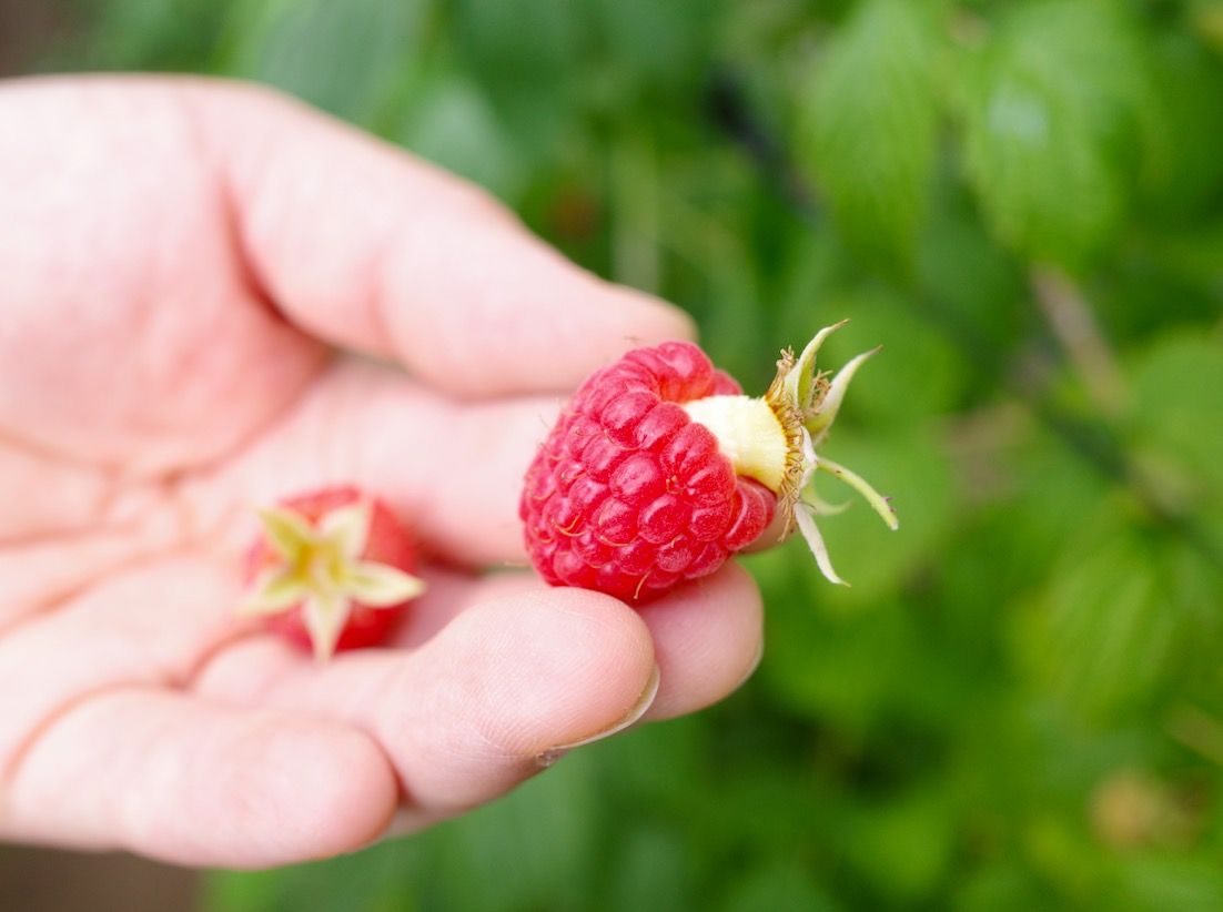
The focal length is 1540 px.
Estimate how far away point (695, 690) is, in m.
0.134
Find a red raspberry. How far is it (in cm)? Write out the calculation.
Location: (676, 469)
Opposite edges: (526, 528), (863, 356)
Span in the image = sqrt((863 - 526)^2 + (528 - 356)^2) = 378 px
True span ≈ 3.3 cm
Depth = focal length * true span / span in the image = 1540 * 3.3 / 378 = 13.4 cm
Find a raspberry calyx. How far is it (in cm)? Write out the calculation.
Location: (791, 441)
Opposite edges: (781, 352), (840, 585)
Span in the image = sqrt((840 - 781)^2 + (585 - 352)^2) = 240 px
True span ≈ 2.1 cm
Depth = focal length * true span / span in the image = 1540 * 2.1 / 240 = 13.5 cm
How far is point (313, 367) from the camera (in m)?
0.200
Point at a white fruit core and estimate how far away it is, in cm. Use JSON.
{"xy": [746, 435], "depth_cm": 13.5}
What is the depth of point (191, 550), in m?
0.192
